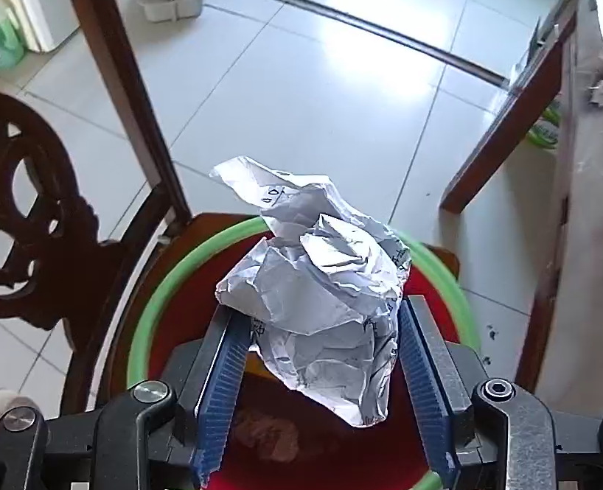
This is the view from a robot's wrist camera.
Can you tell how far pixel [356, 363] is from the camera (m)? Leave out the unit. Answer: 0.107
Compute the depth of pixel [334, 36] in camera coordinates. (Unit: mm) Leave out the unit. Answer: 1329
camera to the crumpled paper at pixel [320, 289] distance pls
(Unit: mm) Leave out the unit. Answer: 98
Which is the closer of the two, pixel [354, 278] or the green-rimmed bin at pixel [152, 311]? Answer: pixel [354, 278]
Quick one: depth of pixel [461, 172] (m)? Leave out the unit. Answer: 1.017
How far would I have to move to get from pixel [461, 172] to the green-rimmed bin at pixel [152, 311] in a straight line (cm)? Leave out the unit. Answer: 89.0
